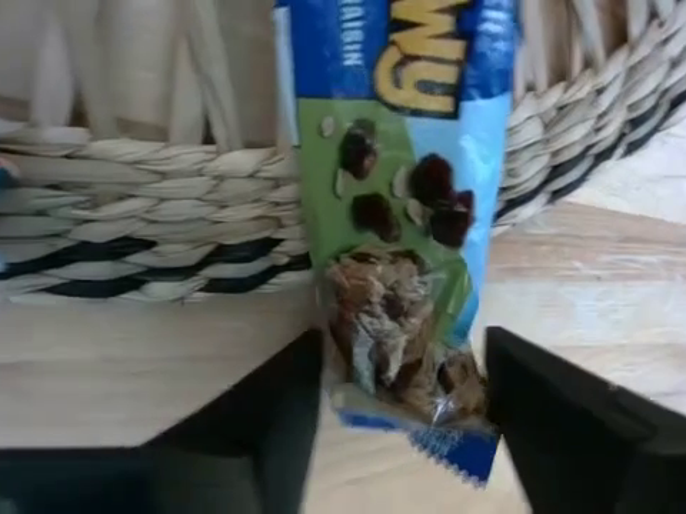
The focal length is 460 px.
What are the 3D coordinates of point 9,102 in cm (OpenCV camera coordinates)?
(-4.6, -2.1, 6.5)

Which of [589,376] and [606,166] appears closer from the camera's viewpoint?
[589,376]

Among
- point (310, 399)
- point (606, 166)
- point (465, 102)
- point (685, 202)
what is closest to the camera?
point (465, 102)

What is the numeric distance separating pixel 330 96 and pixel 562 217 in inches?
3.50

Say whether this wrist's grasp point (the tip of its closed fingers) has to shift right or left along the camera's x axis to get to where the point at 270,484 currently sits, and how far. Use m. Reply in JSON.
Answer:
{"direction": "left", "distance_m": 0.024}

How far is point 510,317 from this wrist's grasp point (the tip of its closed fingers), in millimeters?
46

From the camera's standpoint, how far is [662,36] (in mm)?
107

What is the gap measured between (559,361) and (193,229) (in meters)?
0.071

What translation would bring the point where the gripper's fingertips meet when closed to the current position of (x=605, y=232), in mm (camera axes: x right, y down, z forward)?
(66, -28, 28)

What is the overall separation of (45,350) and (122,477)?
64 millimetres

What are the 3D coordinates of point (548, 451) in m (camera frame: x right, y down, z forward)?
(0.034, 0.033, 0.075)

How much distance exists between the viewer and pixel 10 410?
0.089m

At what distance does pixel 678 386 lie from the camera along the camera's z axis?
206mm

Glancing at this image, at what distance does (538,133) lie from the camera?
104 mm

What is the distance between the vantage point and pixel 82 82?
67mm

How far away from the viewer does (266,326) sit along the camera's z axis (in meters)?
0.103

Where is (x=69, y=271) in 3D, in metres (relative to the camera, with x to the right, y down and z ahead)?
(-0.045, 0.003, 0.078)

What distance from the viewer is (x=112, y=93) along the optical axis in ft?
0.227

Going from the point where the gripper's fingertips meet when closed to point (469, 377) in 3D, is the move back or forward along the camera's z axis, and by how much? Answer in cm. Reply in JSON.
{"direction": "back", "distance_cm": 2.4}

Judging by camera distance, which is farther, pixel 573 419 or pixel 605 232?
pixel 605 232

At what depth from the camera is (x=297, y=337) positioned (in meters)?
0.102

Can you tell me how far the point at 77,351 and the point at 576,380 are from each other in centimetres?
9.0

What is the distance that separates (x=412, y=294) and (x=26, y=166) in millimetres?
61

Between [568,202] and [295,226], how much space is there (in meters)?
0.079

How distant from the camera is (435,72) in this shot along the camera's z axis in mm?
62

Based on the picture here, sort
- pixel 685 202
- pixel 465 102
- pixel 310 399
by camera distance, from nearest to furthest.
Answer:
pixel 465 102 < pixel 310 399 < pixel 685 202

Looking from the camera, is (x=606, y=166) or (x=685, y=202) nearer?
(x=606, y=166)
